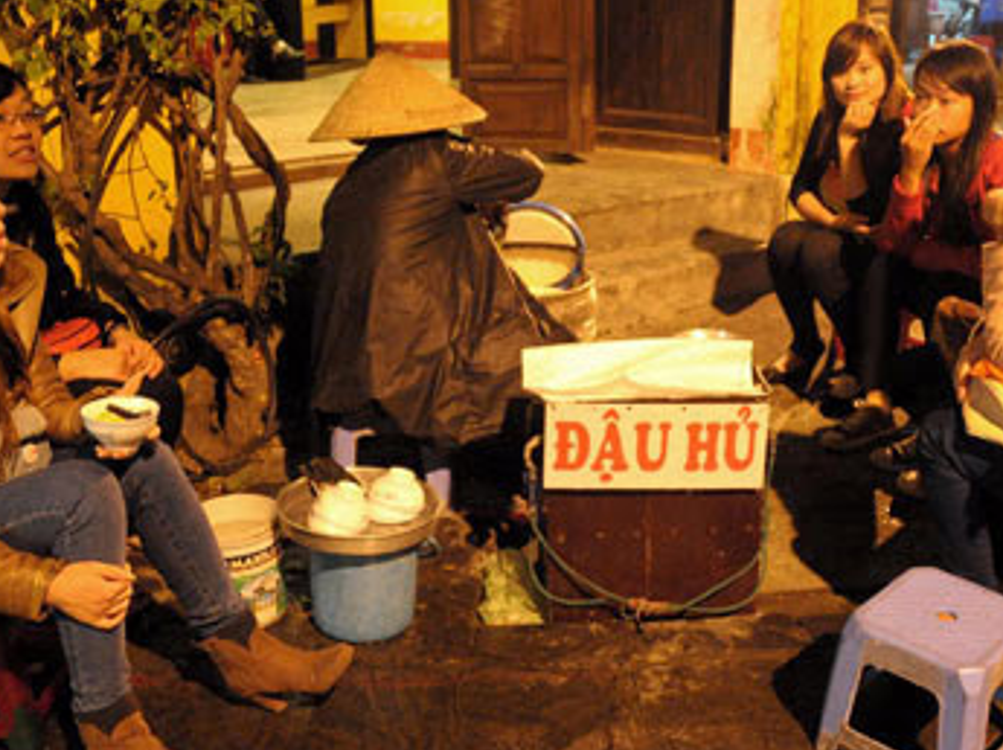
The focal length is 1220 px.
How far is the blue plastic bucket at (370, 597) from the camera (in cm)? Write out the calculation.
Edge pixels: (309, 597), (417, 597)
True size: about 33.7 cm
Size in the image = 417 - 309 = 108 px
Depth = focal length * true size / size in the image = 1220 * 33.7 / 108 = 380.7 cm
